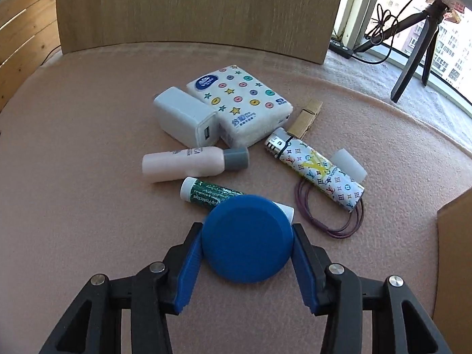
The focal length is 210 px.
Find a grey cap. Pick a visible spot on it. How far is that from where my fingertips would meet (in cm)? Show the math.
Where the fingertips would meet: at (247, 232), depth ≈ 12.9 cm
Grey cap: at (236, 159), depth ≈ 14.2 cm
Ahead = object depth − fingertip depth = 14.2 − 12.9 = 1.3 cm
Right of the fingertips ≈ -0.7 cm
Down from the fingertips ≈ -4.7 cm
Distance = √(ahead² + right² + down²) = √(1.3² + (-0.7)² + (-4.7)²) = 4.9 cm
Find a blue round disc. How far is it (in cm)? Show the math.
Pixel: (247, 238)
Edge pixels: (201, 239), (293, 239)
Size in pixels = 293 − 201 = 92 px
True size ≈ 4.8 cm
Distance from the camera = focal length × true size ÷ size in pixels = 210 × 4.8 ÷ 92 = 11.0 cm
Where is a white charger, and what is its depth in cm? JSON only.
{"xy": [184, 116], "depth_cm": 13.6}
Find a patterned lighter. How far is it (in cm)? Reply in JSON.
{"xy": [316, 170], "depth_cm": 14.1}
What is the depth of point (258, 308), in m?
0.106
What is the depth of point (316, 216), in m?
0.137
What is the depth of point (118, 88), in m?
0.197
